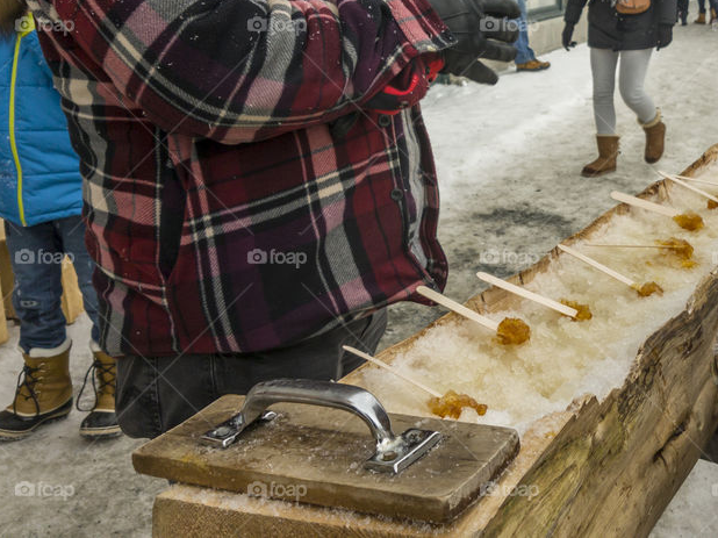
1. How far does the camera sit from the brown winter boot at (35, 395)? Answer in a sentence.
Measured from the camera, the brown winter boot at (35, 395) is 198.0 centimeters away.
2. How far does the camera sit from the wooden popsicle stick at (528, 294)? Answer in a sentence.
Measured from the camera, the wooden popsicle stick at (528, 294) is 143.0 centimeters away.
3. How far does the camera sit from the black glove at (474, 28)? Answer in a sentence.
Measured from the camera, the black glove at (474, 28) is 107.1 centimeters away.
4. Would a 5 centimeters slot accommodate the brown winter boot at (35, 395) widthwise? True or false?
False.
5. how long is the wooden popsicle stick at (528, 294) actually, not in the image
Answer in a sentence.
The span of the wooden popsicle stick at (528, 294) along its longest direction is 16.2 centimeters.
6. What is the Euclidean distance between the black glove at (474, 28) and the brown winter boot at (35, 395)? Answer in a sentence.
The real-world distance between the black glove at (474, 28) and the brown winter boot at (35, 395) is approximately 142.2 centimeters.
